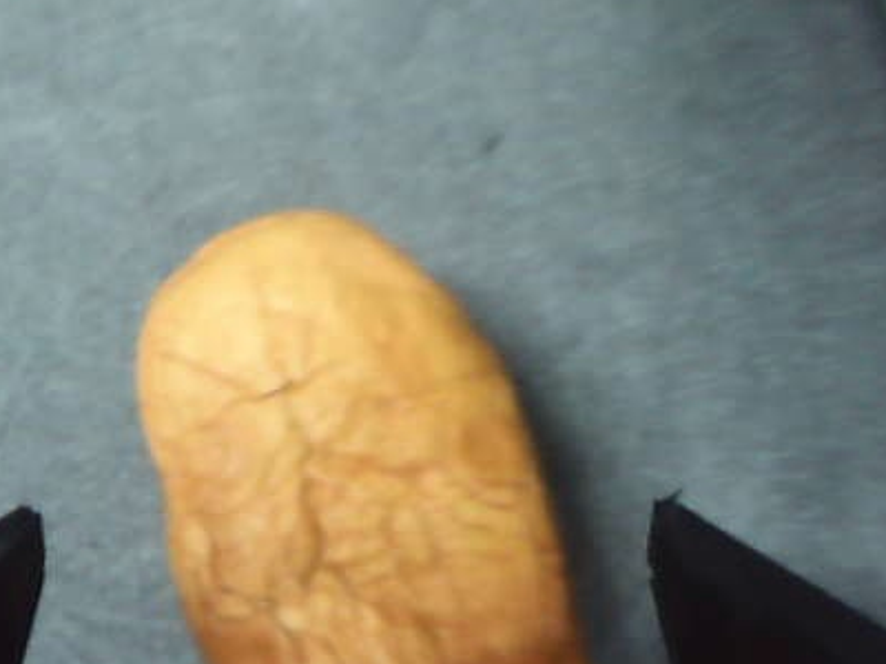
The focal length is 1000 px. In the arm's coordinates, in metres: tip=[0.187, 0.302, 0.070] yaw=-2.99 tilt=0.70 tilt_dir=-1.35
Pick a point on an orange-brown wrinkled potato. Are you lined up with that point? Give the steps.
Orange-brown wrinkled potato: at (368, 561)
Where the gripper would land if it went straight down: (355, 541)
Gap right in the picture ~ 0.002 m
Gap up in the picture ~ -0.002 m
Picture right, in the arm's axes = (cos(yaw), sin(yaw)) = (cos(-2.99), sin(-2.99)) = (-0.989, -0.151)
Picture up, in the arm's axes = (-sin(yaw), cos(yaw)) = (0.151, -0.989)
Move = gap right * picture right + gap up * picture up = 0.002 * (-0.989, -0.151) + (-0.002) * (0.151, -0.989) = (-0.002, 0.002) m
New position = tip + move = (0.187, 0.302) + (-0.002, 0.002) = (0.185, 0.304) m
Distance to move = sqrt((-0.002)**2 + 0.002**2) = 0.003 m
Lined up (within 0.02 m)? 0.003 < 0.02, so yes
